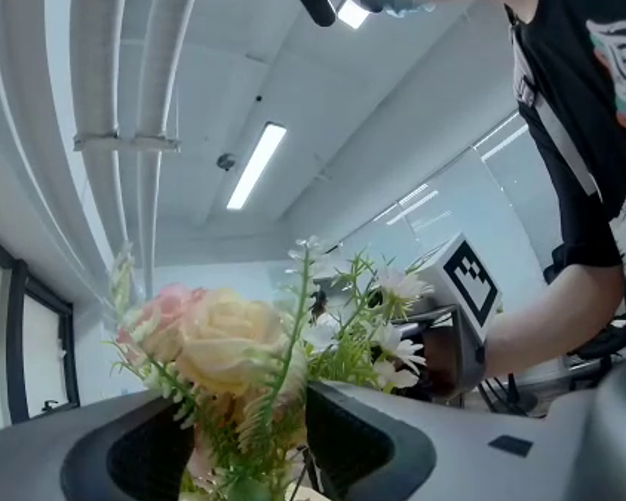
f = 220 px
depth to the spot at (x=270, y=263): 3.88 m.
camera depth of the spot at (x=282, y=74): 1.92 m.
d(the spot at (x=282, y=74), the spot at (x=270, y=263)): 2.80 m.
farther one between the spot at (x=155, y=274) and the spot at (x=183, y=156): The spot at (x=155, y=274).
